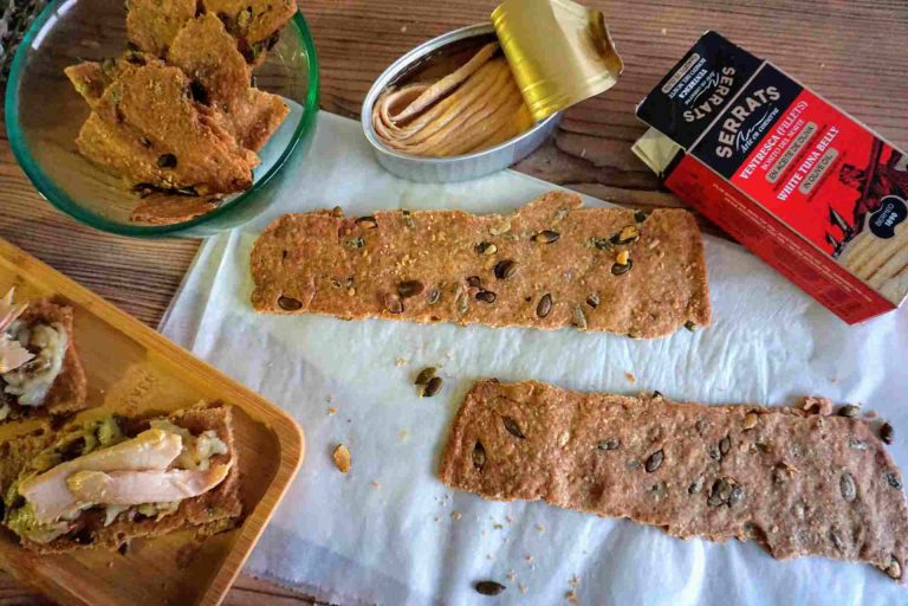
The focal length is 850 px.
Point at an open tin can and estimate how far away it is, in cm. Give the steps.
Pixel: (433, 69)
Edges: (402, 57), (494, 171)
Size in pixels = √((494 - 402)² + (171 - 57)²) = 146 px
Actual size ≈ 7.6 cm
Distance from the camera = focal length · actual size / size in pixels = 850 · 7.6 / 146 = 44.2 cm
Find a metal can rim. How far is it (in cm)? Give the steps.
Pixel: (412, 60)
Edges: (367, 96), (558, 113)
Size in pixels = √((558 - 367)² + (113 - 96)²) = 192 px
Actual size ≈ 9.9 cm
Distance from the camera = focal length · actual size / size in pixels = 850 · 9.9 / 192 = 43.8 cm
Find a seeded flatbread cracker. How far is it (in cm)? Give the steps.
Pixel: (490, 266)
Edges: (252, 263), (702, 270)
Size in pixels = √((702 - 252)² + (270 - 263)²) = 450 px
Actual size ≈ 23.6 cm
Distance from the camera = focal length · actual size / size in pixels = 850 · 23.6 / 450 = 44.6 cm
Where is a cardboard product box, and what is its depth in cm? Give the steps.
Pixel: (783, 174)
Edges: (669, 72), (906, 285)
Size in pixels = √((906 - 669)² + (285 - 72)²) = 319 px
Actual size ≈ 14.9 cm
Distance from the camera = focal length · actual size / size in pixels = 850 · 14.9 / 319 = 39.7 cm
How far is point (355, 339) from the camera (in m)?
0.449
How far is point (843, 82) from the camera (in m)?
0.460
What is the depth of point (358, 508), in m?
0.433
